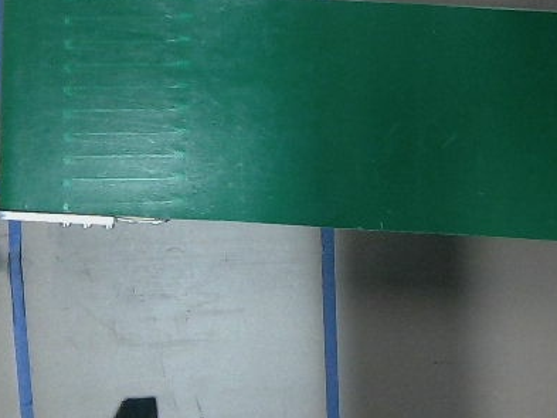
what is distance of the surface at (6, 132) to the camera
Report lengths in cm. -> approximately 43.9 cm
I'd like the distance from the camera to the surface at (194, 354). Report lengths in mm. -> approximately 529 mm
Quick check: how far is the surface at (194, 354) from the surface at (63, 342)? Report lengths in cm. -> approximately 10.4 cm
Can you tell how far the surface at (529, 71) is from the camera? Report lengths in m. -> approximately 0.419 m
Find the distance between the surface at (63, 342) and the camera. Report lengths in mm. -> approximately 532 mm
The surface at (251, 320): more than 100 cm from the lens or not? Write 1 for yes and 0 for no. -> 0
